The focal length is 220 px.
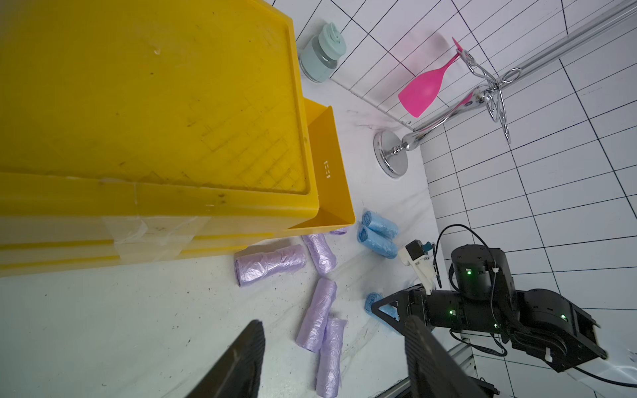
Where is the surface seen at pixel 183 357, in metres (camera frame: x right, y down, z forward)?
(-0.176, 0.178, 0.268)

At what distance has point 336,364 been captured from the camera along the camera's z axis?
0.360 metres

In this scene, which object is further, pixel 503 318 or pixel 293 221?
pixel 503 318

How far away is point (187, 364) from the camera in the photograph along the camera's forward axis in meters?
0.269

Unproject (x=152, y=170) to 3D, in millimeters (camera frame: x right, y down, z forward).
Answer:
(-91, -14, 114)

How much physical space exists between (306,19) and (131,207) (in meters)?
0.550

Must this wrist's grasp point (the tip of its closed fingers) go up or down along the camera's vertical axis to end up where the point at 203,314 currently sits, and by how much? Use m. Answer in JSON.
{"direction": "down", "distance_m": 0.090}

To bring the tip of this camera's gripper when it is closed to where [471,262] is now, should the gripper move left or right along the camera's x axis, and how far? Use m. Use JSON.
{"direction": "right", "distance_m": 0.206}

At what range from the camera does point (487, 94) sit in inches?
19.68

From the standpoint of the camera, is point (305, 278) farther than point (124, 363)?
Yes

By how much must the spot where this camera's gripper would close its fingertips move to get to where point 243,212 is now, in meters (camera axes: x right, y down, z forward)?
(-0.053, -0.043, 0.044)

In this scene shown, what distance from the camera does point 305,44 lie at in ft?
1.799

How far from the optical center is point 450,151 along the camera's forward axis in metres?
0.844

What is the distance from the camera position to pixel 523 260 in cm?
64.4

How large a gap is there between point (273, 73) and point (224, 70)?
0.042 metres

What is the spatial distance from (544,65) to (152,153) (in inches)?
38.00

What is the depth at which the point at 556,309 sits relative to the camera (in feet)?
0.956

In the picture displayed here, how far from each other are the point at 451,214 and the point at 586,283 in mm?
359

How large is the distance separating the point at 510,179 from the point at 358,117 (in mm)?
502

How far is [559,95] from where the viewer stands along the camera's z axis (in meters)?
0.622

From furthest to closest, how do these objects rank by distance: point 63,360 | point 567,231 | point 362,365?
1. point 567,231
2. point 362,365
3. point 63,360

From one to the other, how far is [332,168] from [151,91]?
248 millimetres

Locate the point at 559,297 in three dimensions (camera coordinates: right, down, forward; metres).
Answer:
(0.319, 0.126, 0.308)

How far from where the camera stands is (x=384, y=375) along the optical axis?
46.3cm

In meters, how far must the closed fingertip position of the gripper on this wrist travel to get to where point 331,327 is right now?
0.323

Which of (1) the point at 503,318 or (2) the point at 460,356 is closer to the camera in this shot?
(1) the point at 503,318

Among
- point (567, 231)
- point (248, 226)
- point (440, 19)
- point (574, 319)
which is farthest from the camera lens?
point (567, 231)
